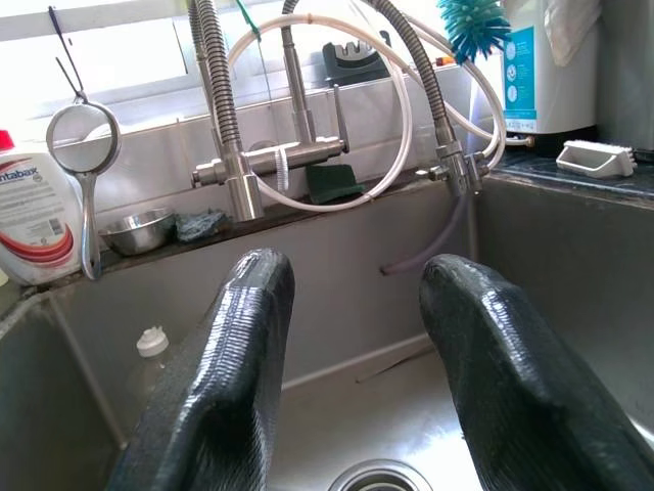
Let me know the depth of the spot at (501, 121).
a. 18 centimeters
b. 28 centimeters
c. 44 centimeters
c
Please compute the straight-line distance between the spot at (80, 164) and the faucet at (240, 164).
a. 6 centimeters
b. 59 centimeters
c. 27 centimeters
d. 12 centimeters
c
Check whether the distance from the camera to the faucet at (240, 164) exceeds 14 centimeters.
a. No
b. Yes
b
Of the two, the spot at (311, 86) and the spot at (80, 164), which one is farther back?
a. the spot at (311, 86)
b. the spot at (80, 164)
a
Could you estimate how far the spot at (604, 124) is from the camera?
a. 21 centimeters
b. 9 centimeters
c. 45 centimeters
c
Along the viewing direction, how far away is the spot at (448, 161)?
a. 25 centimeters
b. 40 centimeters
b
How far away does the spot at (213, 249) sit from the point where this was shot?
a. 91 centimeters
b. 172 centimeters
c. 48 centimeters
c
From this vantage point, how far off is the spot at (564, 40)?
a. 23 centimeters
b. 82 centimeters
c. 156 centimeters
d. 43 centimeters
d
